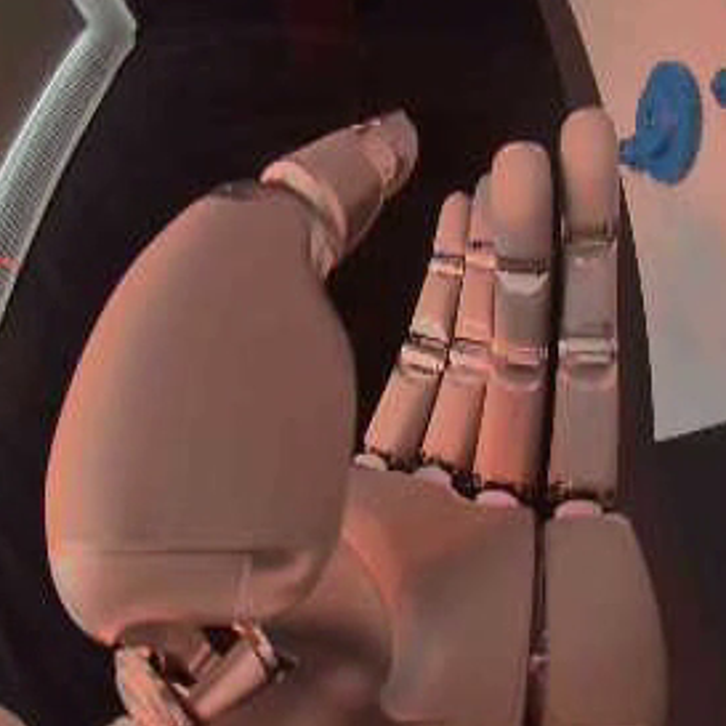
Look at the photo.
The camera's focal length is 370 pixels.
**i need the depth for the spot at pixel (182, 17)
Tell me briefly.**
I'd estimate 91.7 centimeters.

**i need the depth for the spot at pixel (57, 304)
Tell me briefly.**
I'd estimate 78.9 centimeters.

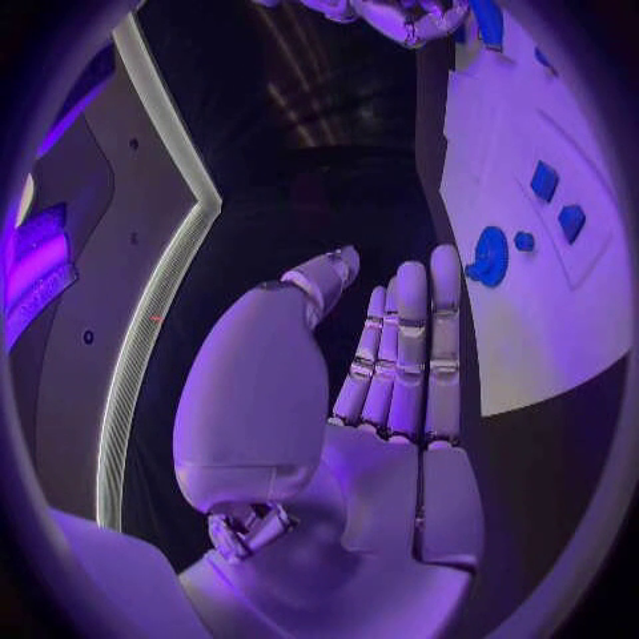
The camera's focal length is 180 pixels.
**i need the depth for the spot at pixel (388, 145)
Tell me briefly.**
I'd estimate 81.8 centimeters.

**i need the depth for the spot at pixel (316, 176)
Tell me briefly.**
I'd estimate 98.4 centimeters.

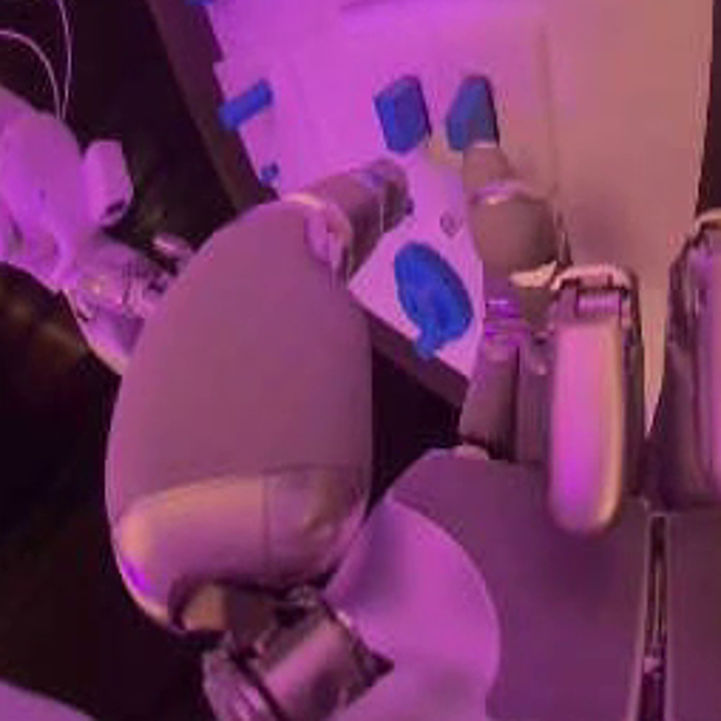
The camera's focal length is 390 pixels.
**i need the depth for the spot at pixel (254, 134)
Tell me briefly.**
I'd estimate 32.1 centimeters.

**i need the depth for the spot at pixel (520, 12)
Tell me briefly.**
I'd estimate 9.2 centimeters.

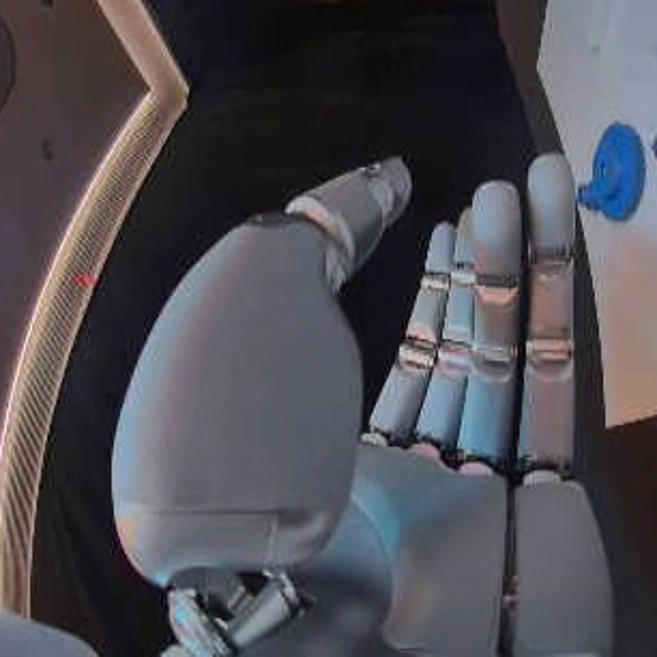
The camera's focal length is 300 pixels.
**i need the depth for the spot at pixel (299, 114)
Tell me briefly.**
I'd estimate 85.8 centimeters.

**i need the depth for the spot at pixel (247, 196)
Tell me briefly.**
I'd estimate 83.7 centimeters.

